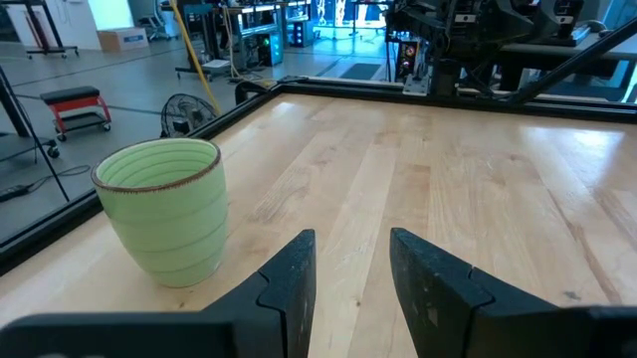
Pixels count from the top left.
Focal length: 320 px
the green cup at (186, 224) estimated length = 12 centimeters.
